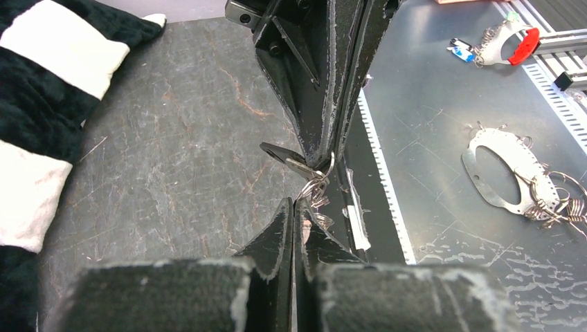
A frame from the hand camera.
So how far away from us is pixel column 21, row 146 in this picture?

Pixel column 21, row 146 sits about 43.3 centimeters away.

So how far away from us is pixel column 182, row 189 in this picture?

Pixel column 182, row 189 sits about 49.8 centimeters away.

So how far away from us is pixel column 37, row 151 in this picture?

Pixel column 37, row 151 sits about 44.9 centimeters away.

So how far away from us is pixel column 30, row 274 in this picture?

Pixel column 30, row 274 sits about 39.2 centimeters away.

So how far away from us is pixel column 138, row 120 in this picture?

Pixel column 138, row 120 sits about 57.9 centimeters away.

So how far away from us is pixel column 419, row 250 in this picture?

Pixel column 419, row 250 sits about 42.8 centimeters away.

